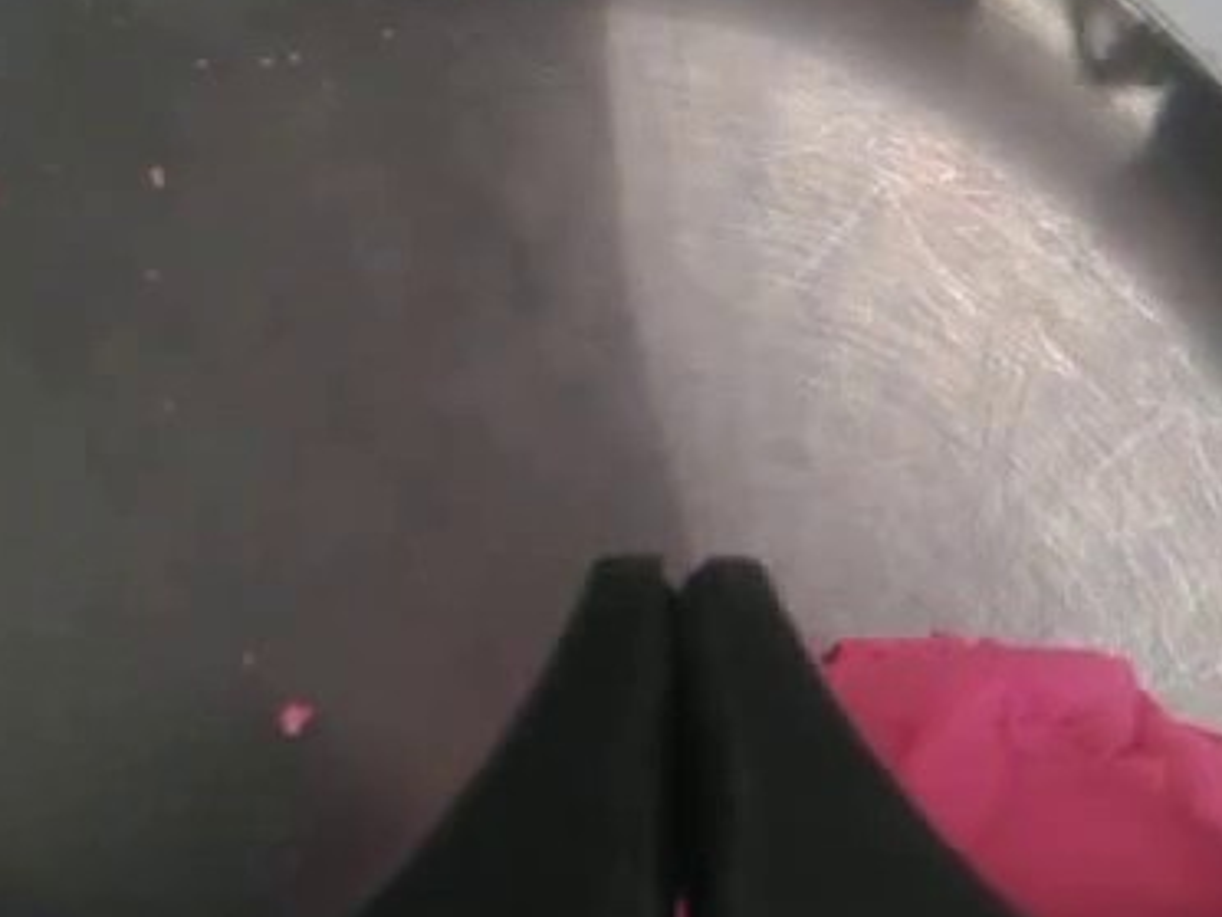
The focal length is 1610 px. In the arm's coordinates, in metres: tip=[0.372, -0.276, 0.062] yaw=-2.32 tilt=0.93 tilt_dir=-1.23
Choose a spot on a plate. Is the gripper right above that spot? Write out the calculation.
Plate: pixel (274, 192)
Spot straight below the gripper: (481, 737)
Error right in the image ≈ -0.026 m
Error up in the image ≈ 0.047 m
Image right, in the arm's axes = (cos(yaw), sin(yaw)) = (cos(-2.32), sin(-2.32)) = (-0.681, -0.732)
Image up, in the arm's axes = (-sin(yaw), cos(yaw)) = (0.732, -0.681)
Move = error right × image right + error up × image up = -0.026 × (-0.681, -0.732) + 0.047 × (0.732, -0.681) = (0.052, -0.013) m
Target = tip + move = (0.372, -0.276) + (0.052, -0.013) = (0.424, -0.289) m
Length of the move = √(0.052² + (-0.013)²) = 0.054 m
Lined up (within 0.02 m)? 0.054 ≥ 0.02, so no
